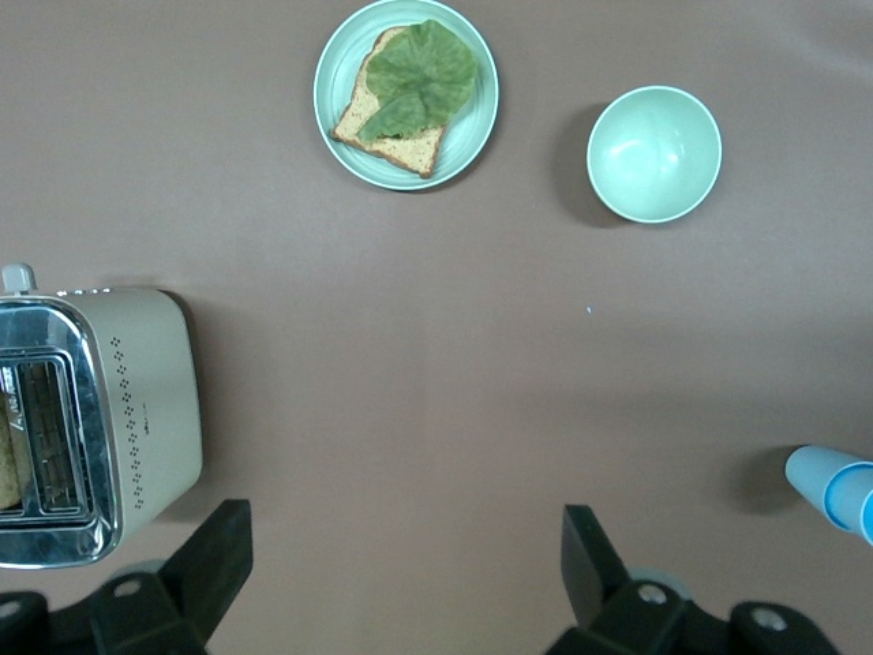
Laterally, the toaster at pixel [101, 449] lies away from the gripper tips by 29.4 cm left.
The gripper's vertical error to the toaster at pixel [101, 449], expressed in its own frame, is 6.8 cm down.
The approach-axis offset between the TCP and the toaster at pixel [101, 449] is 29.9 cm.
